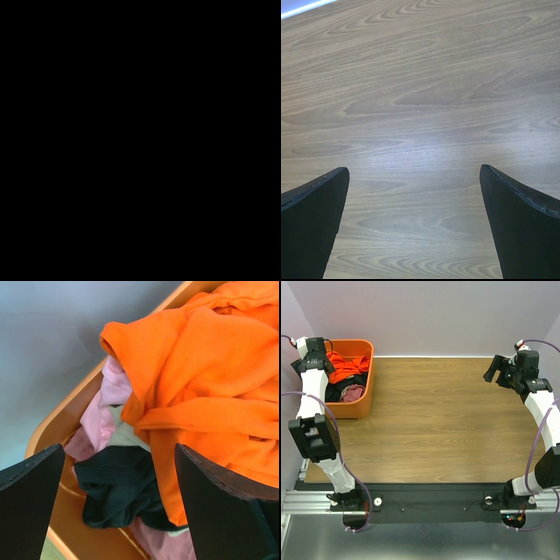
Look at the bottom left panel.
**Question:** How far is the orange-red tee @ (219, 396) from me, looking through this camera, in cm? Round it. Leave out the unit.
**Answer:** 16

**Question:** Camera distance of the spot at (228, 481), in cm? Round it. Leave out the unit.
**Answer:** 8

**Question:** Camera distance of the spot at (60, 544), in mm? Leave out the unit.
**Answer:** 188

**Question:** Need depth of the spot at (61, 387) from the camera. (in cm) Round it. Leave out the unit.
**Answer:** 27

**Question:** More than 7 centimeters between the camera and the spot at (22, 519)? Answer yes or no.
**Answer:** Yes

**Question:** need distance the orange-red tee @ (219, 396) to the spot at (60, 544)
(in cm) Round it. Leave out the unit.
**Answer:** 17

